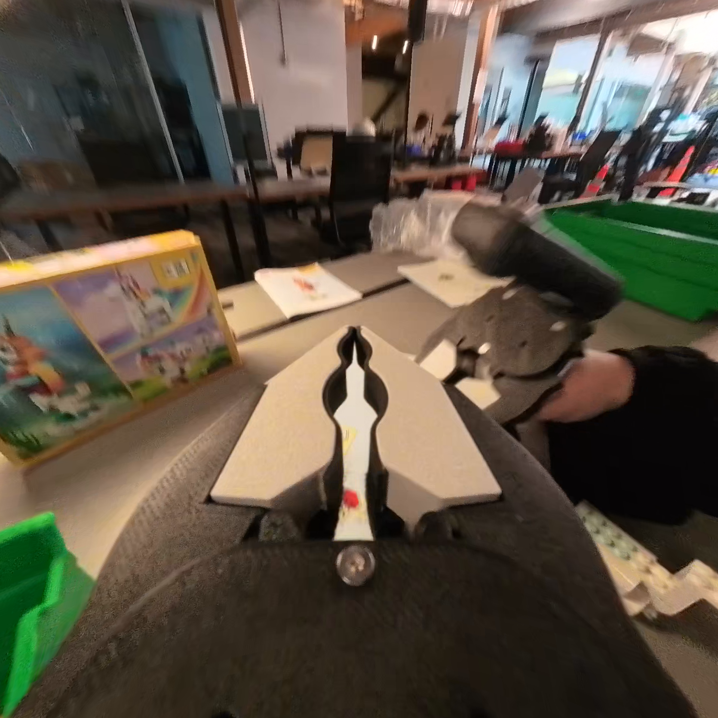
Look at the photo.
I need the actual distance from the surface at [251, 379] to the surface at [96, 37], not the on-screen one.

The distance is about 6.31 meters.

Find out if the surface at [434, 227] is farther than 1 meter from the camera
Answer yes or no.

no

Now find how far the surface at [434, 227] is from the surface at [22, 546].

Around 0.66 meters, point to point.

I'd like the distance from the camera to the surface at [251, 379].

0.33 meters.

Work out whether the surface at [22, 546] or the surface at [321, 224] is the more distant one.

The surface at [321, 224] is the farther one.

